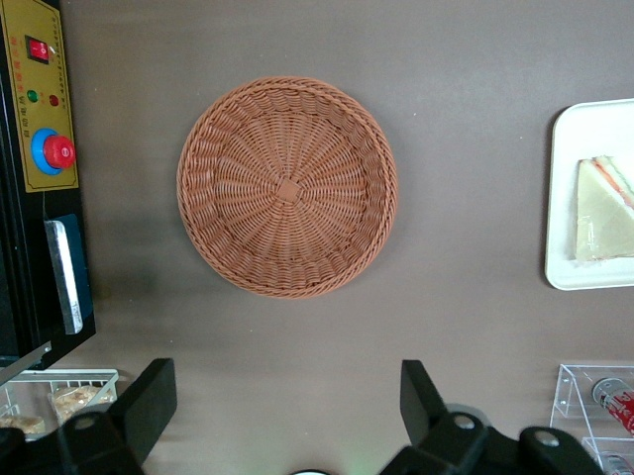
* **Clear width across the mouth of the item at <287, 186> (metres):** 0.27
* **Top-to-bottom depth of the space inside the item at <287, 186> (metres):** 0.04
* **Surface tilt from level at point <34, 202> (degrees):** 88
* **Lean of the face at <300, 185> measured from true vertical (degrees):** 89
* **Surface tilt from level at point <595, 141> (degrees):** 1
